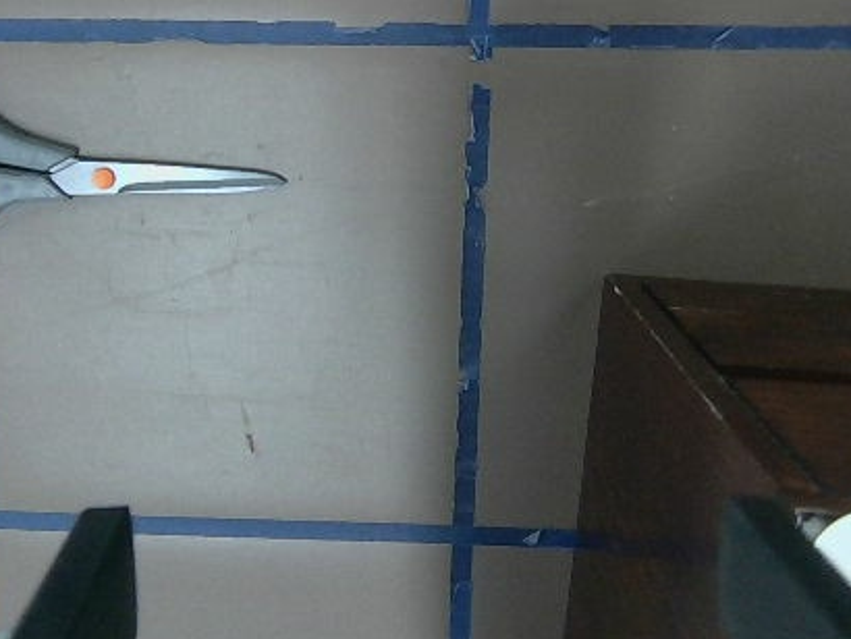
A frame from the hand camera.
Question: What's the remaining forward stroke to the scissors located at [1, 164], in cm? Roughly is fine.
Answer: 28

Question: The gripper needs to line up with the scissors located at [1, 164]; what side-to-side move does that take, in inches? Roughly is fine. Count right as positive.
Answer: -7

